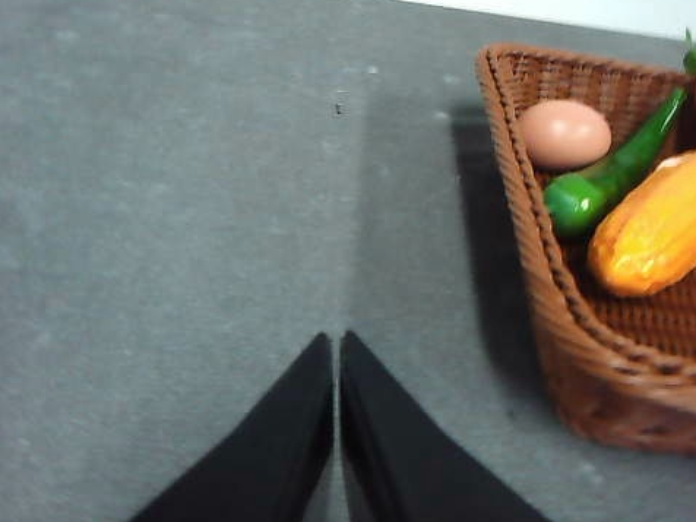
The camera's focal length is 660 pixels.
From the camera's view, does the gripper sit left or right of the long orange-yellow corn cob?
left
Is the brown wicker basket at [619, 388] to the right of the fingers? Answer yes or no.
Yes.
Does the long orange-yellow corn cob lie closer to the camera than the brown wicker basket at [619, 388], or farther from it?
farther
